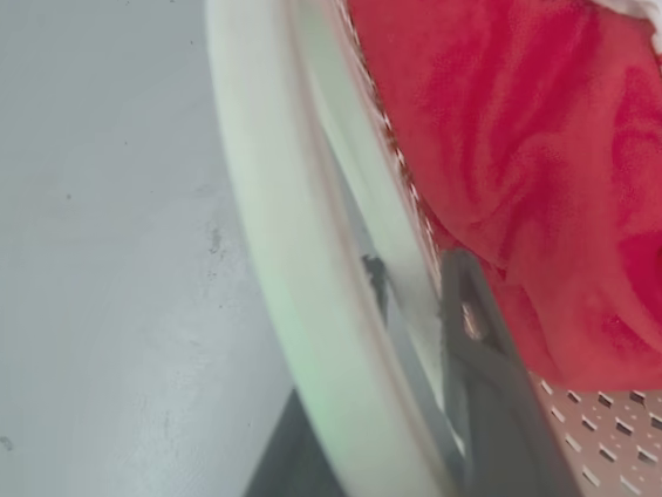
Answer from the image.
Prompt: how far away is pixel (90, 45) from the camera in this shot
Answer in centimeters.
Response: 40.3 centimeters

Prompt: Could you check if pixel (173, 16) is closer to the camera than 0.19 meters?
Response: No

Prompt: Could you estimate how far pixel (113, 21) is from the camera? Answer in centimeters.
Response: 40.4 centimeters

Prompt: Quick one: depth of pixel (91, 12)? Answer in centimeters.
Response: 40.5 centimeters

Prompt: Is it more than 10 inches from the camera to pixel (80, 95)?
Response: Yes

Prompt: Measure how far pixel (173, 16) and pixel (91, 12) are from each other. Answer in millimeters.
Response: 54 millimeters

